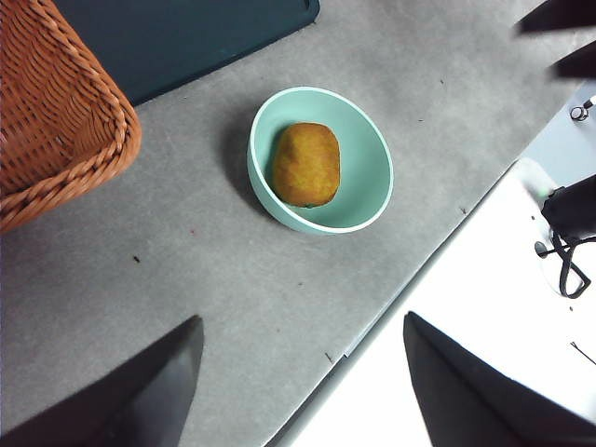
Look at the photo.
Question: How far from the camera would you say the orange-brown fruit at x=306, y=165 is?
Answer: around 32.2 cm

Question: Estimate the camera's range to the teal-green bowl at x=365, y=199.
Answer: around 34.3 cm

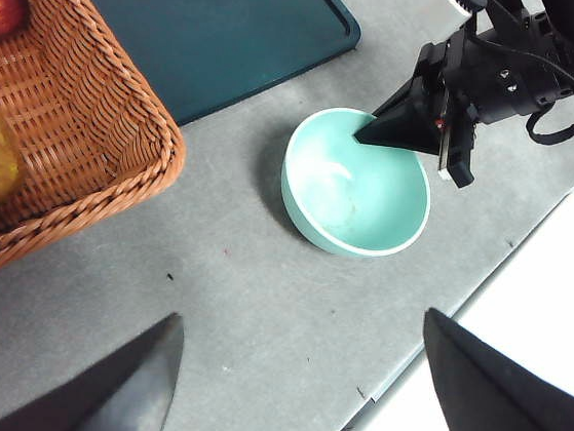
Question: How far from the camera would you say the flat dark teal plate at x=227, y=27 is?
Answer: around 42.0 cm

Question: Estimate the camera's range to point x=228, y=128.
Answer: around 38.5 cm

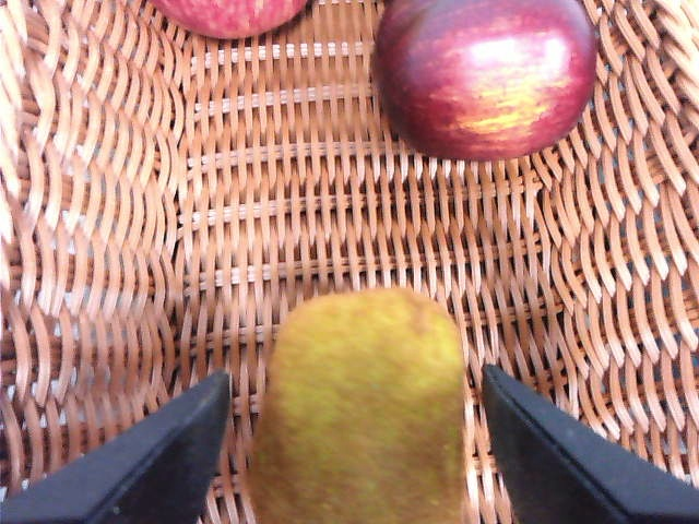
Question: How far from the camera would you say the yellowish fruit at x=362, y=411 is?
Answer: around 11.0 cm

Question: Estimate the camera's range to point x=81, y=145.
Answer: around 14.0 cm

